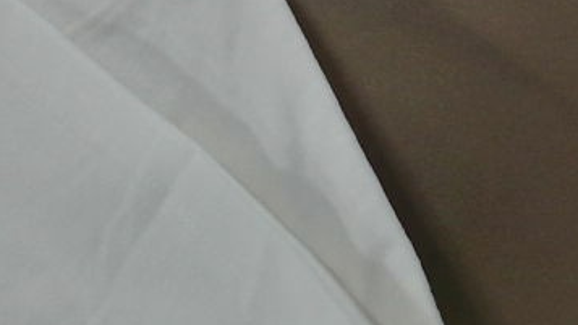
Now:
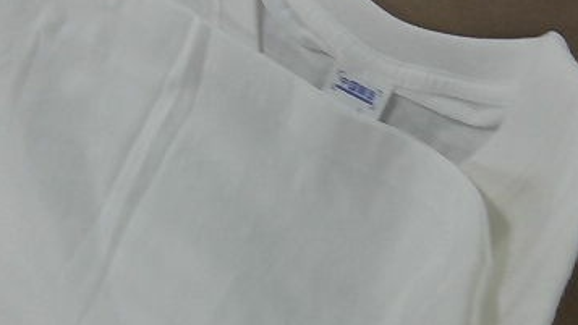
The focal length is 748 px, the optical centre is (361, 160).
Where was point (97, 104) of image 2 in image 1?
out of view
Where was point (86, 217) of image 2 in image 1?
out of view
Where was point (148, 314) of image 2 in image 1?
out of view
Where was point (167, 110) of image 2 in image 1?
out of view
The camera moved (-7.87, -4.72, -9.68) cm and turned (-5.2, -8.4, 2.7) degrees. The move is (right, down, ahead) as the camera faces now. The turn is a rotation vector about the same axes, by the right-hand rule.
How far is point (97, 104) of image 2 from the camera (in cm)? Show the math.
Match in image 1: out of view, so can't triangulate
Depth ≈ 35.0 cm
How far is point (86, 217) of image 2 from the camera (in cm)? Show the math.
Match in image 1: out of view, so can't triangulate
Depth ≈ 35.9 cm
